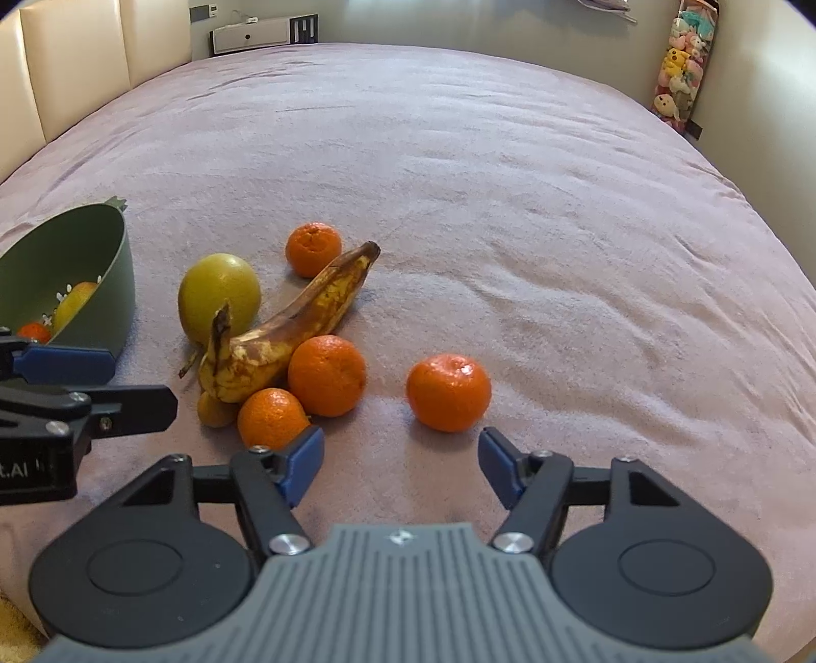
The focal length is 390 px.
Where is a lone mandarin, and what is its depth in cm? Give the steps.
Position in the image: (449, 393)
Edges: (405, 390), (491, 395)
Size in pixels = sqrt((491 - 405)**2 + (395 - 390)**2) = 86 px
Actual size ~ 4.9 cm
Depth = focal length * actual size / size in pixels = 390 * 4.9 / 86 = 22.2 cm
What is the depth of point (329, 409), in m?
0.214
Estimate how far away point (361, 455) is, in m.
0.212
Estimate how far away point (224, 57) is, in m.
1.153
